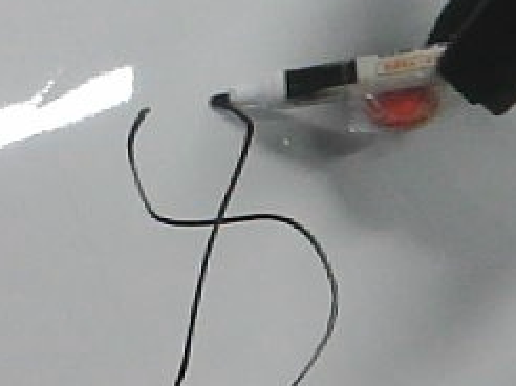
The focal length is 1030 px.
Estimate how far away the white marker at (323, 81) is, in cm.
40.8
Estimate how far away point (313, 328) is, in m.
0.426
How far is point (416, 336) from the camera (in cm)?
44.8
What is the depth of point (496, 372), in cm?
46.7
